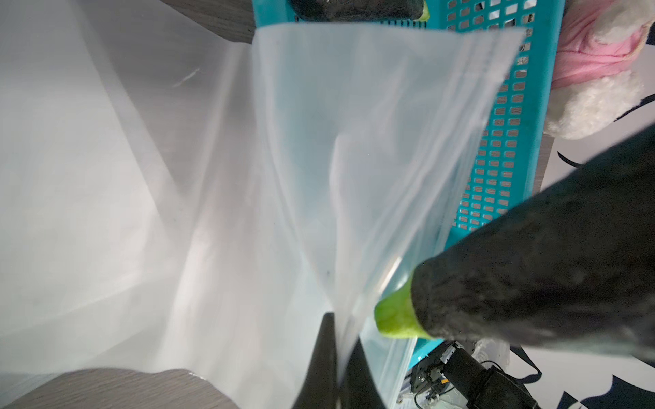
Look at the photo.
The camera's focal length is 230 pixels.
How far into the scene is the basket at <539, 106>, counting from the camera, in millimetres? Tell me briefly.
About 219mm.
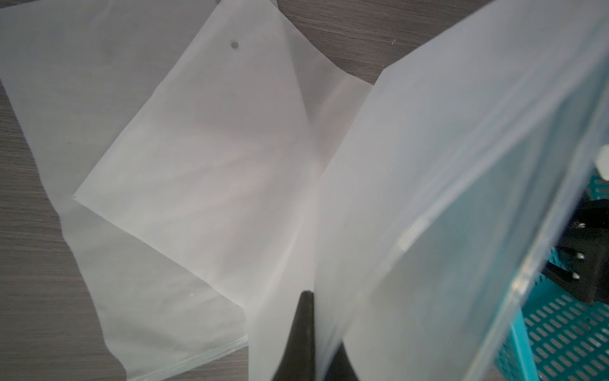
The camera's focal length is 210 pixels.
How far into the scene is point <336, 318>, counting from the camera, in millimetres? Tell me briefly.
About 76mm.
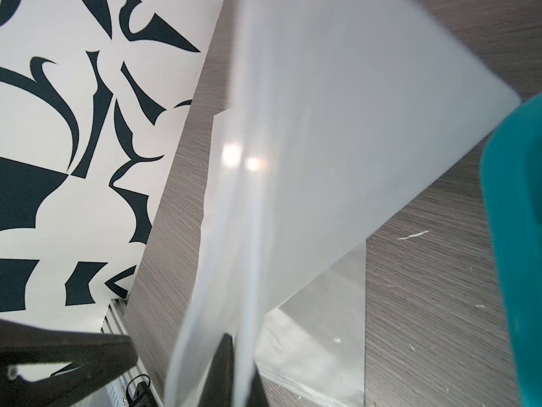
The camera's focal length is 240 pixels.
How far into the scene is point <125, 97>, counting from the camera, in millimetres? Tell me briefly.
About 438mm.
